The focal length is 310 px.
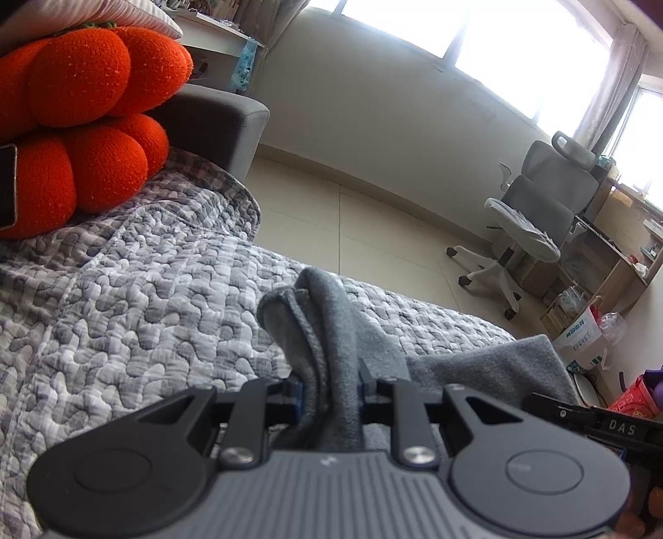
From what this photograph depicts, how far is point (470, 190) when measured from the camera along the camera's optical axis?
1972 millimetres

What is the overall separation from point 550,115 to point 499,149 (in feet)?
1.850

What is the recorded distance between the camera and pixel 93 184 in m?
0.255

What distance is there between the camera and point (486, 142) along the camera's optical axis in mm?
1757

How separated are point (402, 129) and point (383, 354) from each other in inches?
78.51

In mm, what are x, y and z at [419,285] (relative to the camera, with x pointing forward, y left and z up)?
(1376, -421, 29)

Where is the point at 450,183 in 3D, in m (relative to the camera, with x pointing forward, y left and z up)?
(1.956, -0.859, 0.758)

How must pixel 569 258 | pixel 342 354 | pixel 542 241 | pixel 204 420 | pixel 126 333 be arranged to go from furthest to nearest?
pixel 569 258, pixel 542 241, pixel 126 333, pixel 342 354, pixel 204 420

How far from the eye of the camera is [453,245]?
1976 mm

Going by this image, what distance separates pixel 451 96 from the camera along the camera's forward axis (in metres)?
1.605

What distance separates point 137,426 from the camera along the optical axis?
0.205 feet

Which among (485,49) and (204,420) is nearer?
(204,420)

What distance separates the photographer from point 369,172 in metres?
1.957

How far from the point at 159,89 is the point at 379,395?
15.63 inches

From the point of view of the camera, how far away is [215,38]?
0.876m

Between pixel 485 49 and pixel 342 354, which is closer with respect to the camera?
pixel 342 354

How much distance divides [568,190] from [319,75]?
66.02 inches

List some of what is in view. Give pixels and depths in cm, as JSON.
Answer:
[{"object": "office chair", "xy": [538, 216], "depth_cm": 145.7}, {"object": "quilted bed cover", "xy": [124, 299], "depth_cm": 21.4}]
